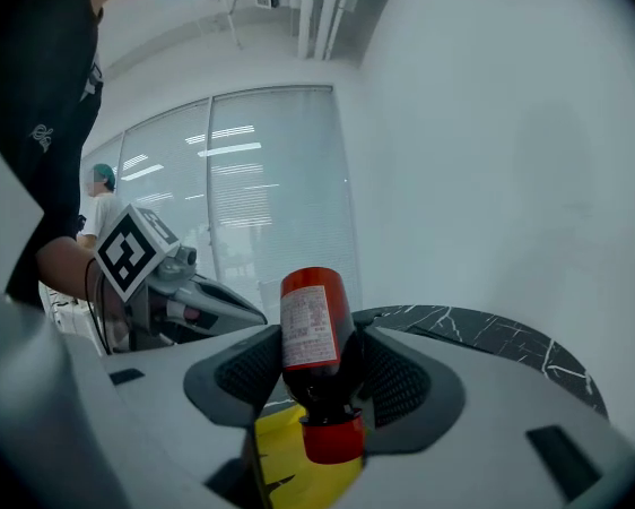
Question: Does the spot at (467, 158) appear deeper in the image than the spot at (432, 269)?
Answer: Nope.

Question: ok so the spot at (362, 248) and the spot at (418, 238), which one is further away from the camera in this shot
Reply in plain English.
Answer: Looks like the spot at (362, 248).

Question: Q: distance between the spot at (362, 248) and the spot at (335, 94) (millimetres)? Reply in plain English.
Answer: About 1341 millimetres, straight-line.

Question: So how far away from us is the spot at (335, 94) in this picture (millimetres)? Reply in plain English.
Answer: The camera is 1103 millimetres from the spot at (335, 94).

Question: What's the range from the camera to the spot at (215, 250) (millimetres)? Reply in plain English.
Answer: Somewhere near 1152 millimetres.

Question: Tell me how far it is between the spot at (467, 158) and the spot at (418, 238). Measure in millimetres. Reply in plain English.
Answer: About 435 millimetres, straight-line.

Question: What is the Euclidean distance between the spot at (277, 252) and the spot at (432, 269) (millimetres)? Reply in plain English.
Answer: It's about 969 millimetres.

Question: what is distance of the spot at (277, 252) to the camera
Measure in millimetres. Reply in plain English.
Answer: Maybe 1203 millimetres.

